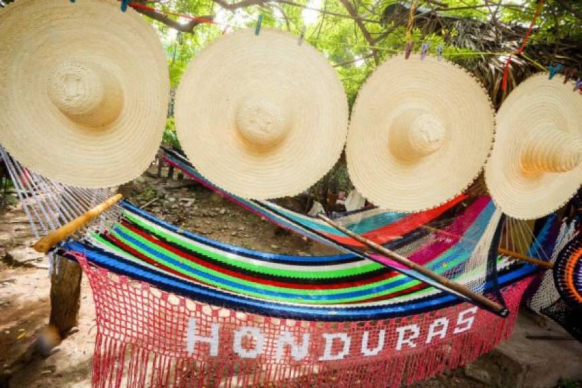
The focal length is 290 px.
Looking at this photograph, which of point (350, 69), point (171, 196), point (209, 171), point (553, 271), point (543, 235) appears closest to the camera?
point (209, 171)

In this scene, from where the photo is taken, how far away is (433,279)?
5.13 ft

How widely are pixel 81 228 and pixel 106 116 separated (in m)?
0.81

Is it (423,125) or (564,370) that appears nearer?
(423,125)

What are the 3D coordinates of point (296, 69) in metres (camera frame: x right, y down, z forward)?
(0.02, -0.54, 1.29)

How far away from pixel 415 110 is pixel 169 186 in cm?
612

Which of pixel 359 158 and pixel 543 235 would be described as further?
pixel 543 235

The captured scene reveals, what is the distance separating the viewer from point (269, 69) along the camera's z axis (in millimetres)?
1265

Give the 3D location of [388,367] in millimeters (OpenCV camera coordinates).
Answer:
(630, 1124, 1902)

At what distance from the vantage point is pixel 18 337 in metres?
2.36

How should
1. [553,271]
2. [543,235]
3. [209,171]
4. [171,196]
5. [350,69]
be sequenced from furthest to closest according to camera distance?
1. [171,196]
2. [350,69]
3. [543,235]
4. [553,271]
5. [209,171]

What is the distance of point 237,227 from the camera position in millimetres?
5273

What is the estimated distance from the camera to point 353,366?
5.80 feet

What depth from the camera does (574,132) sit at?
1778mm

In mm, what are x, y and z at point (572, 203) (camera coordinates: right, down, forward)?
(2702, 93, 2816)

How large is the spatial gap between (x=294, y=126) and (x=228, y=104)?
30 cm

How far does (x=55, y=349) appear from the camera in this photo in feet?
7.52

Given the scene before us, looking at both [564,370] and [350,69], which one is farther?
[350,69]

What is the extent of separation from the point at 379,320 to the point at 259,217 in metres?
4.17

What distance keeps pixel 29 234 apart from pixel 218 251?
3.42 m

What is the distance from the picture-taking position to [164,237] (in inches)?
80.6

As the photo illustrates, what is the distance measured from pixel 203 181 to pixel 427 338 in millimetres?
2045

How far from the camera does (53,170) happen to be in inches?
49.3
